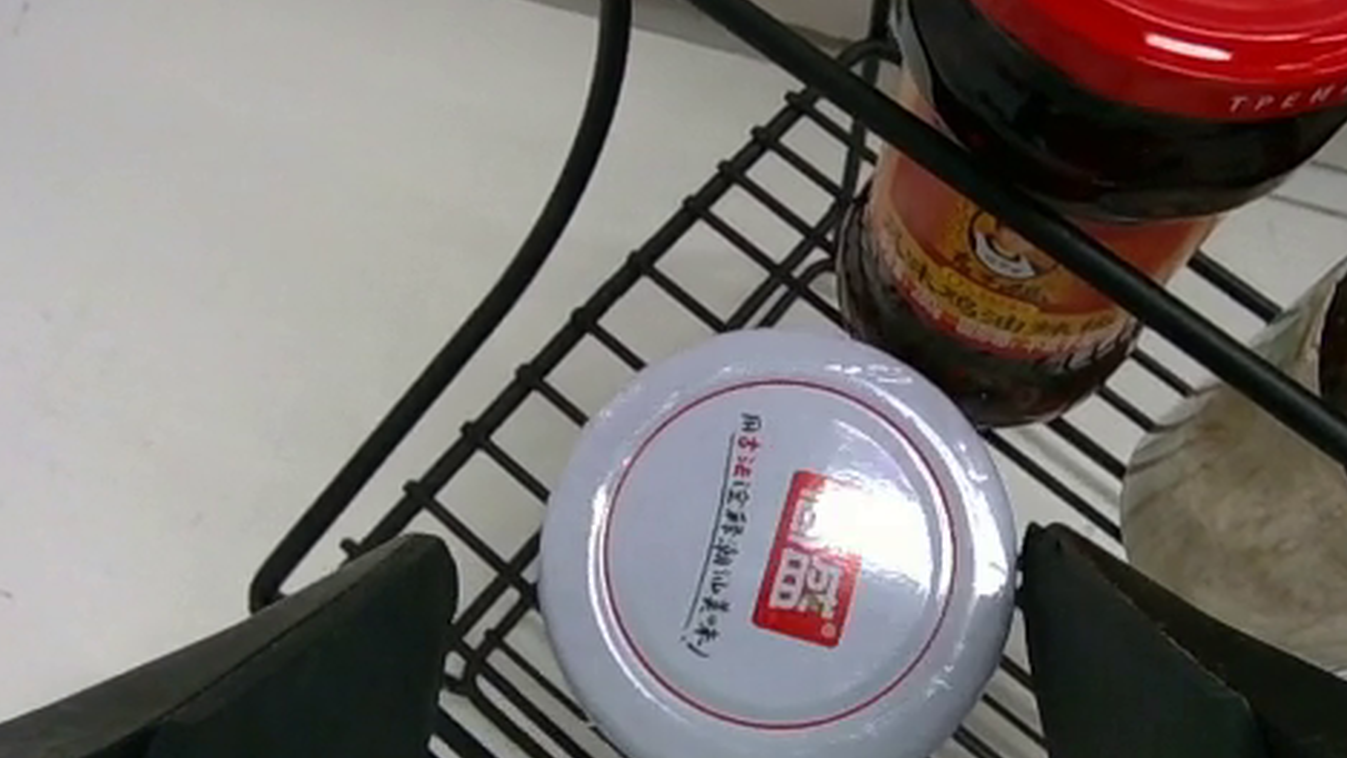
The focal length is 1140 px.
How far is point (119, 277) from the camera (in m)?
0.408
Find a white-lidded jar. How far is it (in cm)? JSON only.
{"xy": [779, 544], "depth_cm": 14.3}
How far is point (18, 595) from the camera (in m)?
0.370
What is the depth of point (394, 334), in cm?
40.5
